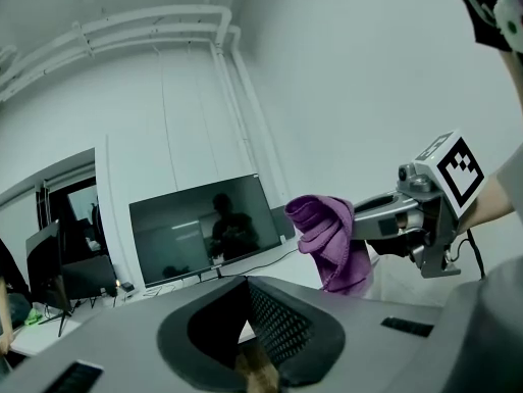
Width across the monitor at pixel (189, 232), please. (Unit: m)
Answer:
~0.355 meters
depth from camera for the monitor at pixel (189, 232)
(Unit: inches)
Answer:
~24.5 inches
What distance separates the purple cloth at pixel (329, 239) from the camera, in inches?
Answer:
~6.1 inches
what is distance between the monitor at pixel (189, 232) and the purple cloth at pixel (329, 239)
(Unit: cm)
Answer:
~59.0 centimeters
